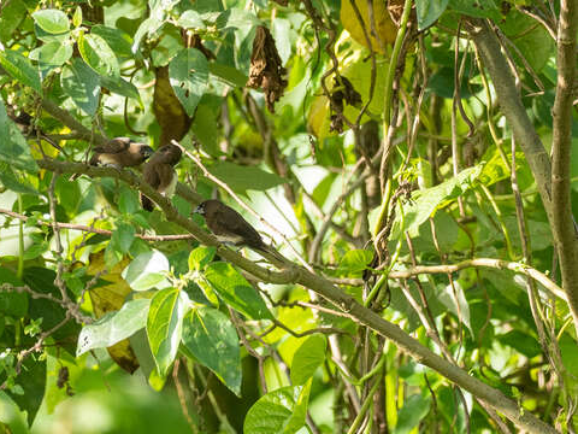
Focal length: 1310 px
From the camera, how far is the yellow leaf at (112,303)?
That's 1.92 meters.
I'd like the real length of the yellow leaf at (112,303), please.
0.18 meters end to end.
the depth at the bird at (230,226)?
Close to 1.67 meters.
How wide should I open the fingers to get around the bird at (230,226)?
It measures about 0.04 meters.
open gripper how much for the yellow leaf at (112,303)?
Close to 0.06 meters.
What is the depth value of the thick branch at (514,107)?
I'd say 1.67 meters.
